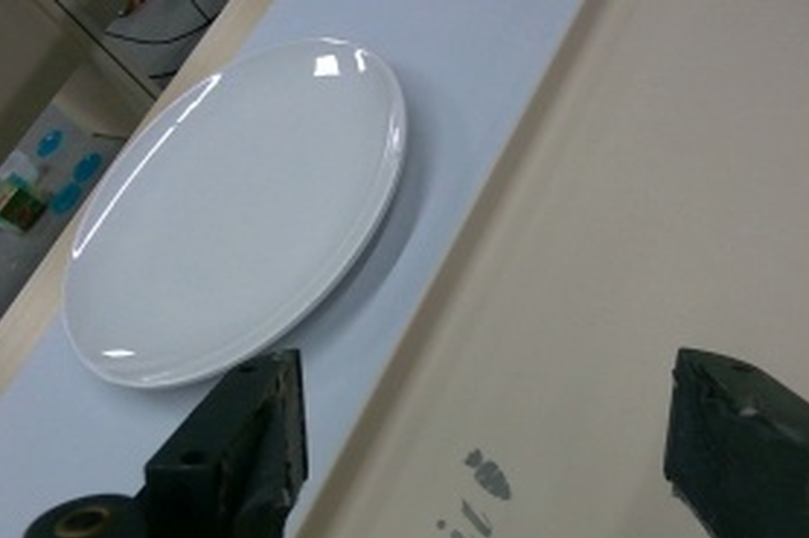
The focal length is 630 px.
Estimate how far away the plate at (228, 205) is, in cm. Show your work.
Real size: about 20.5 cm
Edge pixels: (83, 362), (384, 62)
Size in pixels = sqrt((384 - 83)^2 + (362 - 62)^2) = 425 px
Depth = focal length * real size / size in pixels = 630 * 20.5 / 425 = 30.4 cm
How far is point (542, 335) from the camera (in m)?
0.22
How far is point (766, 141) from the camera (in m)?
0.22
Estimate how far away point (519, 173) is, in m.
0.26
